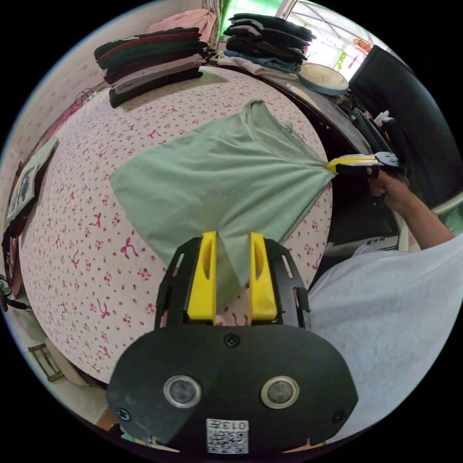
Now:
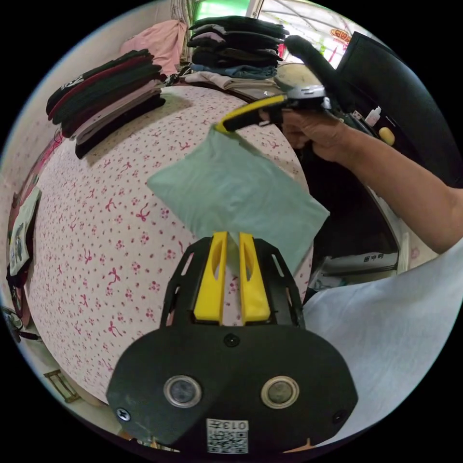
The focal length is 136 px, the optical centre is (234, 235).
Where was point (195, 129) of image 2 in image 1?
[234, 97]
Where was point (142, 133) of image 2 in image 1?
[184, 92]
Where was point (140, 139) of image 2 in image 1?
[183, 96]
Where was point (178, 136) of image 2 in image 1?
[220, 98]
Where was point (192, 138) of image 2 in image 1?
[233, 102]
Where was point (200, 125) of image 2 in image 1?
[238, 95]
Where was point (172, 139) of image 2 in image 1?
[215, 99]
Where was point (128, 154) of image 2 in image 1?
[172, 104]
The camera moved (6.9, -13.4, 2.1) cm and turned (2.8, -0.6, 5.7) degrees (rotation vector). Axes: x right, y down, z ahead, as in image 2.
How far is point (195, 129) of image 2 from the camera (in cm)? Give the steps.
In image 1: (234, 97)
Lens distortion: too large to triangulate
Depth ≈ 30.1 cm
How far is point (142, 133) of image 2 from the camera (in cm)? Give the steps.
In image 1: (184, 92)
Lens distortion: too large to triangulate
Depth ≈ 28.3 cm
